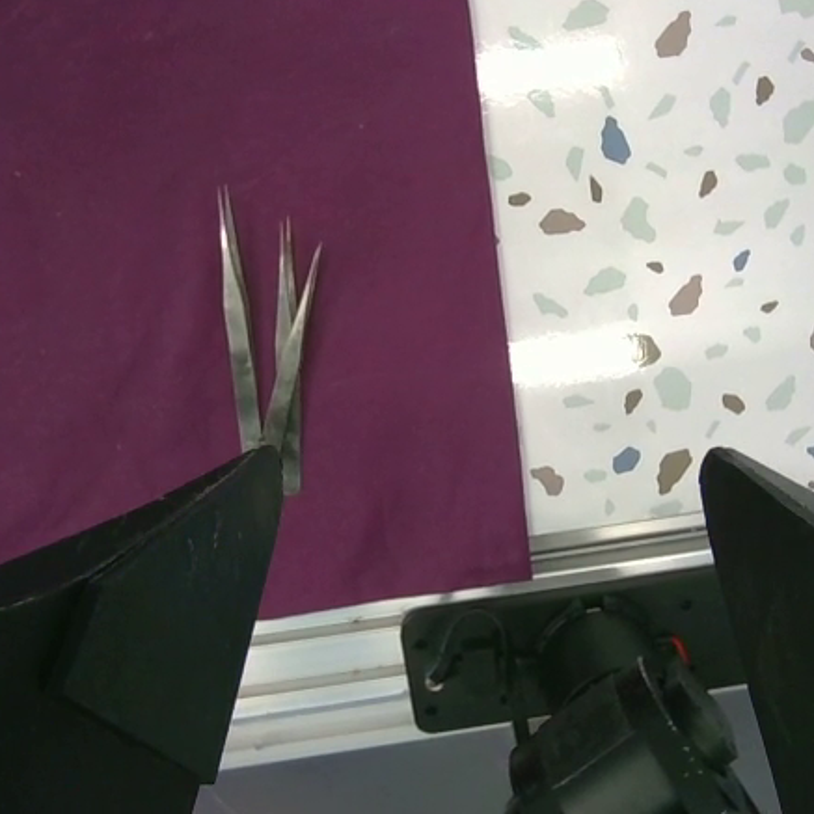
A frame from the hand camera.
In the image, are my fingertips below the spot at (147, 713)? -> No.
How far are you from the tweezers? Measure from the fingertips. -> Distance is 0.223 m.
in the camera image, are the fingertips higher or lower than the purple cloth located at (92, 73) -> In the camera image, the fingertips appear lower than the purple cloth located at (92, 73).
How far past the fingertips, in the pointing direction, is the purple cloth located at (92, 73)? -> About 0.215 m along the axis.
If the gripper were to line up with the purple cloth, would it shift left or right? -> For the purple cloth, it's left.
